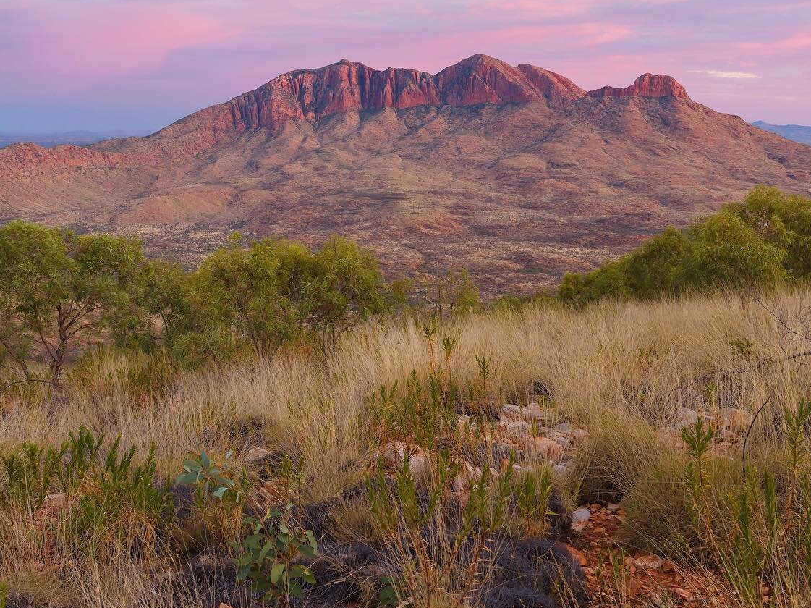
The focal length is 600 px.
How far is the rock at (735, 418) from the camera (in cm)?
393.5
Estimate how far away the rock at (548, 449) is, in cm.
377.9
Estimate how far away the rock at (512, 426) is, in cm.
416.4
